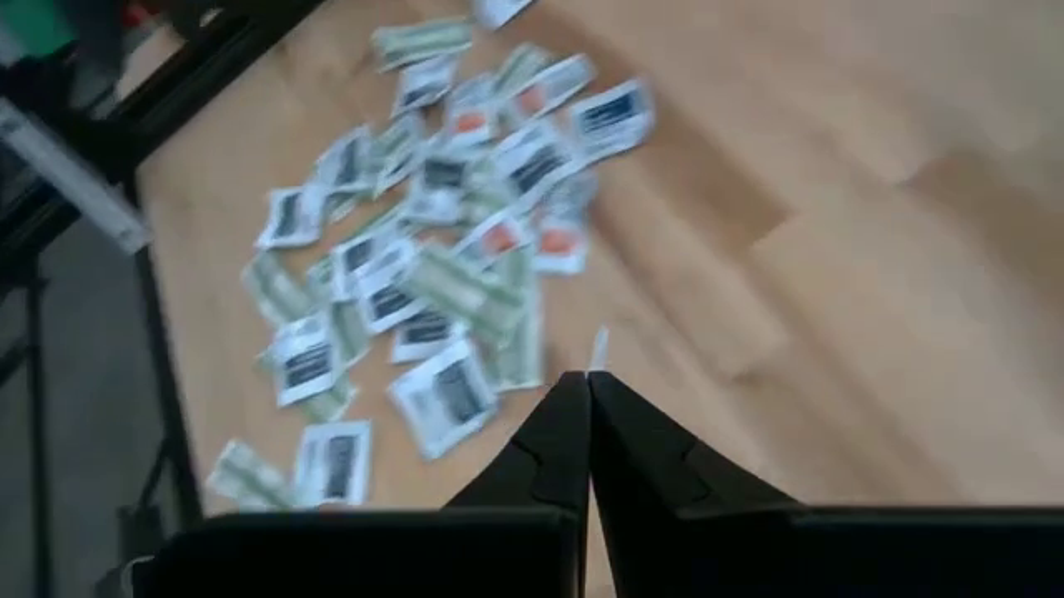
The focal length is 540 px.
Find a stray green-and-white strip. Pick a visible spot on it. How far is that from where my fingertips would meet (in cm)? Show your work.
Where the fingertips would meet: at (591, 388), depth ≈ 10.9 cm
Stray green-and-white strip: at (467, 293), depth ≈ 32.9 cm
Ahead = object depth − fingertip depth = 32.9 − 10.9 = 22.0 cm
Right of the fingertips ≈ -5.4 cm
Down from the fingertips ≈ -2.1 cm
Straight-line distance = √(ahead² + right² + down²) = √(22.0² + (-5.4)² + (-2.1)²) = 22.8 cm
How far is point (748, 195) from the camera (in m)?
0.288
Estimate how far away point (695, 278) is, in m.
0.283
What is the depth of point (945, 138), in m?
0.260
